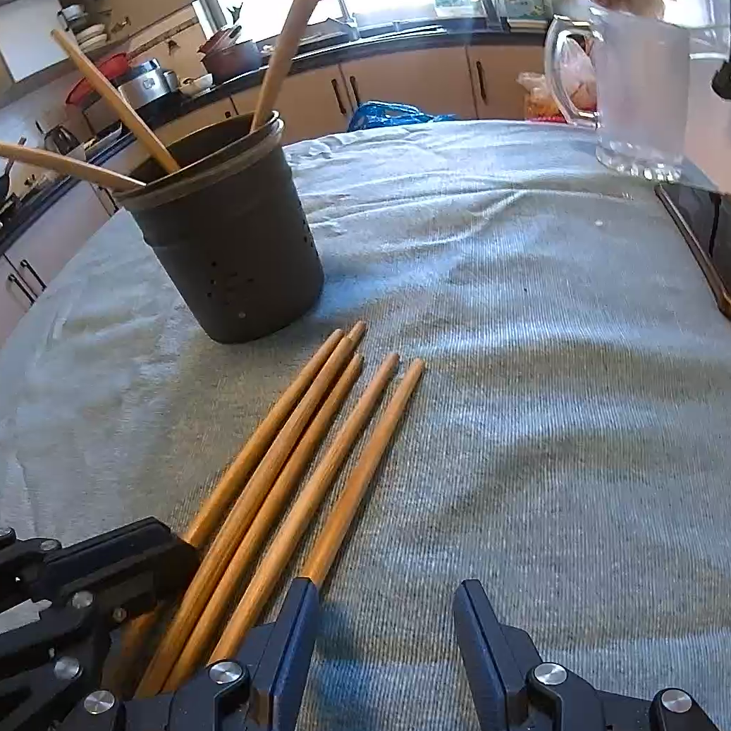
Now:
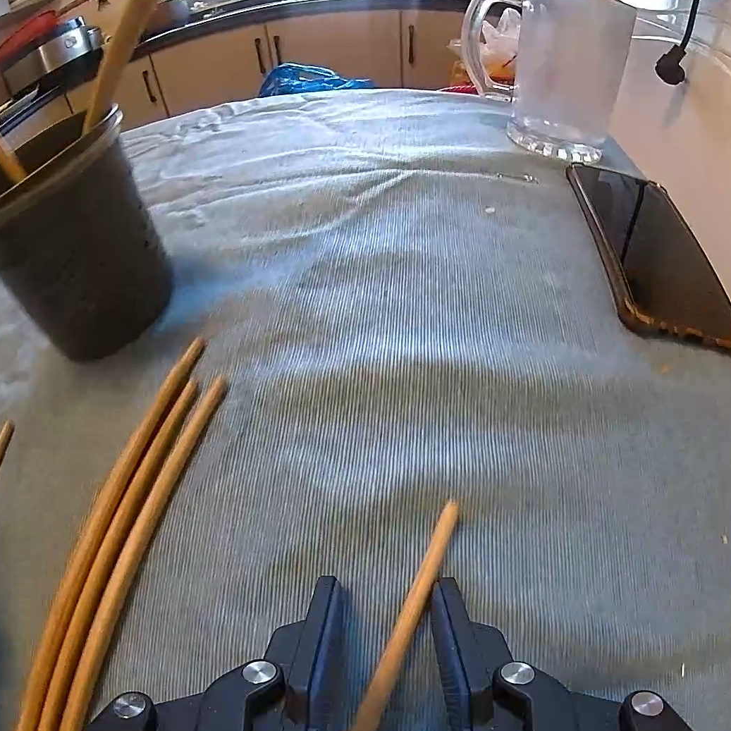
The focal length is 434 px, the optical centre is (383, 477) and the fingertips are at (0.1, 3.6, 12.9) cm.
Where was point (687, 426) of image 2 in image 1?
out of view
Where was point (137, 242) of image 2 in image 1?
[297, 236]
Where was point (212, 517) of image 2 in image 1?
[394, 466]
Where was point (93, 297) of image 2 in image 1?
[258, 277]
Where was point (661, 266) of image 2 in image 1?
out of view
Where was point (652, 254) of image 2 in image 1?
out of view
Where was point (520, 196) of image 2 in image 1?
[622, 211]
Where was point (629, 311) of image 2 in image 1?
[728, 303]
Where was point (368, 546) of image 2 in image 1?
[537, 491]
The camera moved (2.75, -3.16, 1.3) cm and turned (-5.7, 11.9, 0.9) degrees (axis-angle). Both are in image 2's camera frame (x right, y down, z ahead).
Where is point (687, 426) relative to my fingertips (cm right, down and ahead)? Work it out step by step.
In image 1: out of view, so can't triangulate
Depth ~ 15.0 cm
Right of the camera ~ 12.9 cm
Down from the camera ~ -2.2 cm
From the fingertips = (right, down, depth) - fingertips = (12.9, -2.2, 15.0) - (0.1, 3.6, 12.9) = (12.8, -5.8, 2.1) cm
Between the fingers? no
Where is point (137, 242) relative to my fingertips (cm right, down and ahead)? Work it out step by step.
In image 1: (297, 236)
Lens distortion: too large to triangulate
Depth ~ 14.3 cm
Right of the camera ~ -10.5 cm
Down from the camera ~ -10.0 cm
From the fingertips = (right, down, depth) - fingertips = (-10.5, -10.0, 14.3) - (0.1, 3.6, 12.9) = (-10.6, -13.6, 1.4) cm
Between the fingers? no
